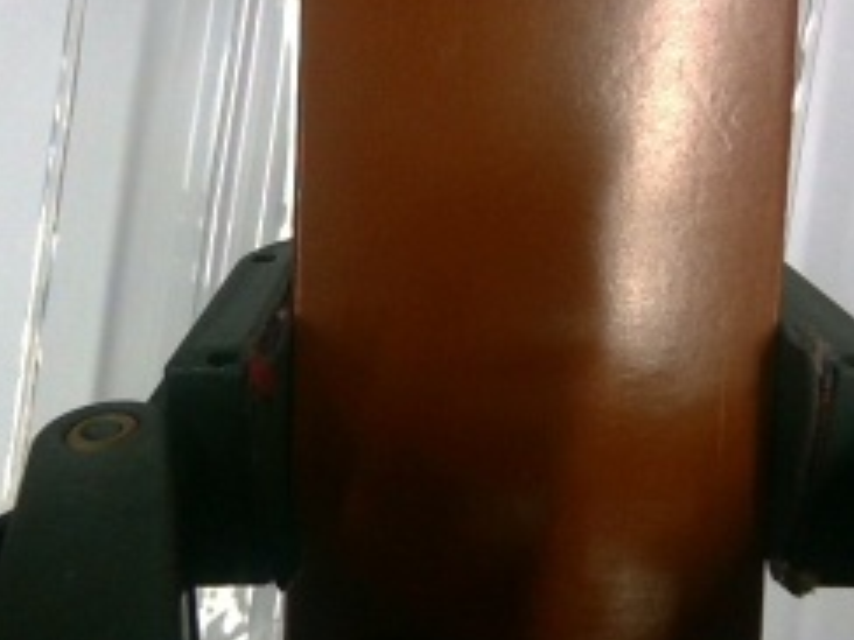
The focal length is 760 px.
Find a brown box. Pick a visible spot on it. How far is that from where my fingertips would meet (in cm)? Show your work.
Where the fingertips would meet: pixel (498, 323), depth ≈ 11.4 cm
Brown box: pixel (551, 274), depth ≈ 7.8 cm
Ahead = object depth − fingertip depth = 7.8 − 11.4 = -3.6 cm
Right of the fingertips ≈ 0.2 cm
Down from the fingertips ≈ -0.7 cm
Total distance = √(ahead² + right² + down²) = √((-3.6)² + 0.2² + (-0.7)²) = 3.7 cm
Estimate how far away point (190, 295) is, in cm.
24.8
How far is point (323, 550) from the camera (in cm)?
8.4
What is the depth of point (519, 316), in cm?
7.9
